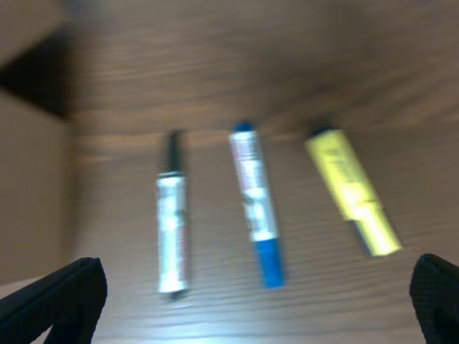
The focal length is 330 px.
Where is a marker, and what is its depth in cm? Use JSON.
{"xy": [244, 143], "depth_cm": 28.8}
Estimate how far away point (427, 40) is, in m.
0.301
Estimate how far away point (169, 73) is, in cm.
31.4
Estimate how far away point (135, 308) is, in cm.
27.6
